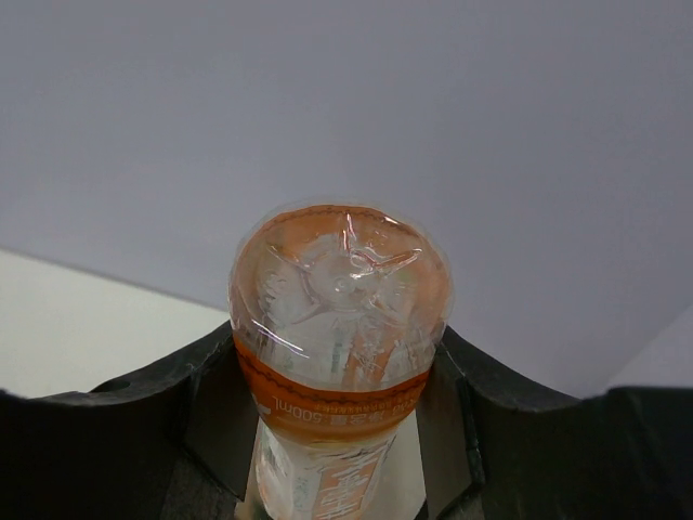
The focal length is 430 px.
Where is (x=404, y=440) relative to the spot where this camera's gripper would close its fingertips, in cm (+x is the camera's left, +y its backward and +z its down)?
(-5.1, -25.0, 15.4)

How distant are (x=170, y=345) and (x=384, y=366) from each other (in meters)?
0.646

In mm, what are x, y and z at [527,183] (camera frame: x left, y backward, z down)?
(-172, -425, -73)

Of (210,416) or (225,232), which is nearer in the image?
(210,416)

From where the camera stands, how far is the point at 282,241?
12.7 cm

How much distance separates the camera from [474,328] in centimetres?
58.9

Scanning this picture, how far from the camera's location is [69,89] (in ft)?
1.630

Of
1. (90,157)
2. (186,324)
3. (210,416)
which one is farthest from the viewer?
(186,324)

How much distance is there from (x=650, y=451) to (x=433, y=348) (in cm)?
7.2

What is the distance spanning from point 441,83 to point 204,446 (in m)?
0.370

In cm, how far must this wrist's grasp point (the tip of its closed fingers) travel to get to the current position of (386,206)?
35.1

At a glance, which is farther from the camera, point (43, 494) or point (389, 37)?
point (389, 37)

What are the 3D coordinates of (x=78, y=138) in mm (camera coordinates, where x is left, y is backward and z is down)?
(361, -546, -154)

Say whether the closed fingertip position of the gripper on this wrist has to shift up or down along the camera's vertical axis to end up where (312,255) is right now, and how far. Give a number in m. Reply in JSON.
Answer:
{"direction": "up", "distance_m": 0.020}

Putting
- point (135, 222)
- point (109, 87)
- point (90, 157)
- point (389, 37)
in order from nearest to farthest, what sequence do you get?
point (389, 37) → point (109, 87) → point (90, 157) → point (135, 222)

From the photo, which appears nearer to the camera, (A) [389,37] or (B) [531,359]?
(A) [389,37]

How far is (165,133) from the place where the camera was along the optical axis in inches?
19.81

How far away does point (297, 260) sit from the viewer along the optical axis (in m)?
0.123

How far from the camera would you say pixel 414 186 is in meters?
0.462

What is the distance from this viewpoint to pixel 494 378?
0.265 ft

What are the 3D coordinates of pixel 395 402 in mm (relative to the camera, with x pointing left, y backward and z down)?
(-10, -106, 36)

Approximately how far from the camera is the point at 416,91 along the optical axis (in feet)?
1.289

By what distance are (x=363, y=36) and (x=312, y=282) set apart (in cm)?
32.3

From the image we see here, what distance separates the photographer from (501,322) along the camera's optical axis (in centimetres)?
56.6

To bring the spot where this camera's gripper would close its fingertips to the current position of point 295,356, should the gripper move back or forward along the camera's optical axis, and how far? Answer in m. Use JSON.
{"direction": "back", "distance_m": 0.047}

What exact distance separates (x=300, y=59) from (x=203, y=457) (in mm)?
389

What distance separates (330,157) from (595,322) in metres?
0.381
